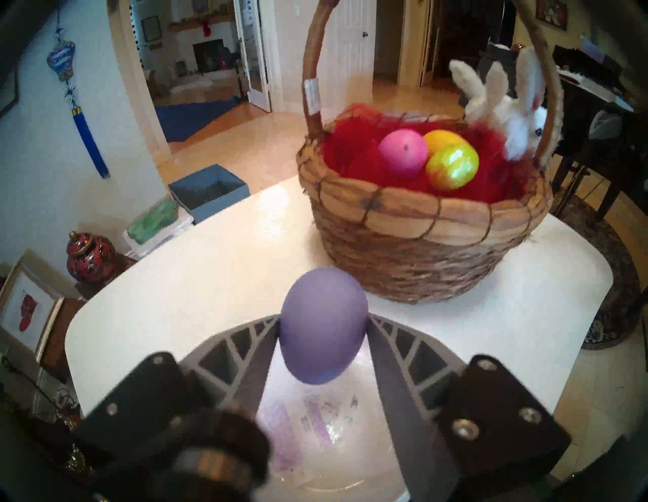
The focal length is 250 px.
In this picture, how far from the camera is the pink egg at [402, 152]?
Answer:
185 millimeters.
The white table at [224, 259] or the basket at [420, 224], which one's closer?
Answer:
It looks like the basket is nearer.
What distance is there between the white table at [224, 259] and the basket at [420, 224]?
Answer:
roughly 233 millimeters
Estimate depth: the orange egg at [442, 137].
Answer:
It's about 203 millimeters away.
Which of the tall handle at [313, 66] and the surface at [277, 428] is at the greater distance from the camera?
Answer:
The tall handle at [313, 66] sits farther back.
